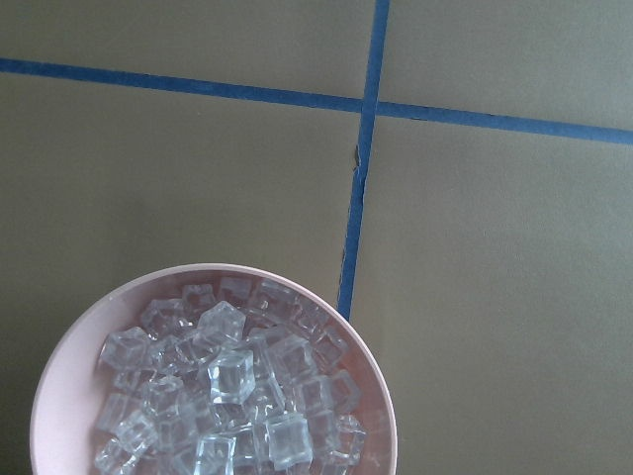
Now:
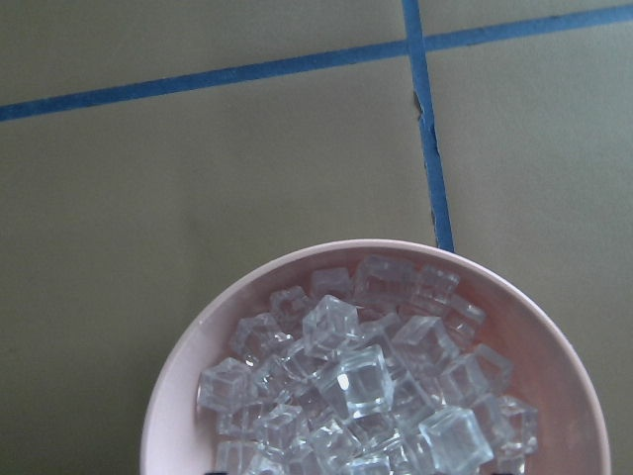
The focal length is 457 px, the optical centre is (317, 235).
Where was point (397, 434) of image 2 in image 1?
[250, 423]
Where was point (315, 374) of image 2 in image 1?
[202, 359]
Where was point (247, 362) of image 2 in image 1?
[149, 335]
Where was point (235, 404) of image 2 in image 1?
[130, 366]
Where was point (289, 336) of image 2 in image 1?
[190, 324]
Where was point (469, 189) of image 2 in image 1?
[379, 239]
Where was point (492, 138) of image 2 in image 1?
[409, 202]
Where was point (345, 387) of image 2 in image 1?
[213, 377]
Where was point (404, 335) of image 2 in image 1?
[278, 347]
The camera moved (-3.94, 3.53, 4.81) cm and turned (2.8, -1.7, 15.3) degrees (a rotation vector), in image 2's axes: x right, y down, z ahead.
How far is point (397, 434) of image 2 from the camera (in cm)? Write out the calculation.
Same point in image 1: (250, 423)
Lens distortion: small
With the camera's turn undone = (250, 423) rotated by (-2.8, 1.7, -15.3) degrees = (318, 459)
Disparity in x = 318 - 397 = -79 px
Pixels from centre = 318 - 317 = 1 px
Depth = (focal length * move right - pixels from centre * move ahead) / disparity = (457 * (-3.94) - 1 * 4.81) / (-79) = (-1800.58 - 4.81) / (-79) = -1805.39 / (-79) = 22.9 cm
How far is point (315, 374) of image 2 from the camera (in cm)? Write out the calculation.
Same point in image 1: (202, 359)
Lens distortion: small
With the camera's turn undone = (202, 359) rotated by (-2.8, 1.7, -15.3) degrees = (254, 407)
Disparity in x = 254 - 315 = -61 px
Pixels from centre = 254 - 317 = -63 px
Depth = (focal length * move right - pixels from centre * move ahead) / disparity = (457 * (-3.94) - (-63) * 4.81) / (-61) = (-1800.58 - (-303.03)) / (-61) = -1497.55 / (-61) = 24.6 cm
